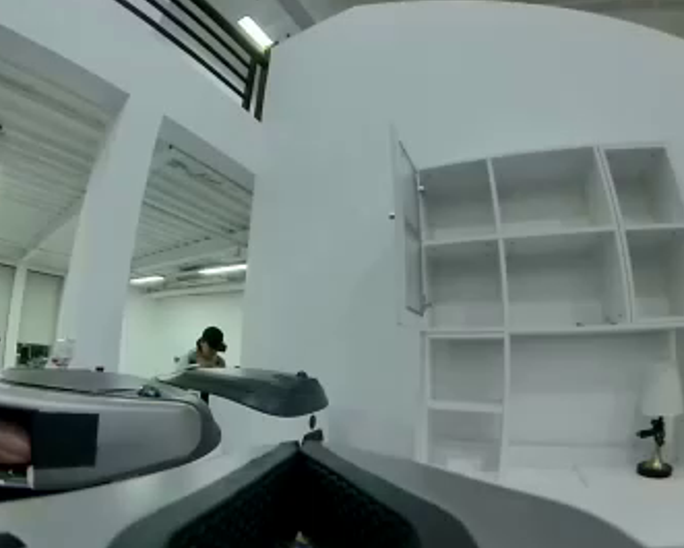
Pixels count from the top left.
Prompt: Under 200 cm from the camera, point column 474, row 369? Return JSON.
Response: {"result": true}

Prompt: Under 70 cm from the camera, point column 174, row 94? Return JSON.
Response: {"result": false}

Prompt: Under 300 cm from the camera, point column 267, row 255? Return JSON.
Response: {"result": true}

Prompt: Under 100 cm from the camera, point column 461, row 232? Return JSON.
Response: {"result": false}

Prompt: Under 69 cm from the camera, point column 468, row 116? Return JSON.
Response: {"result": false}

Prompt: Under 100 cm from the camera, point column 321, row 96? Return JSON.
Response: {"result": false}

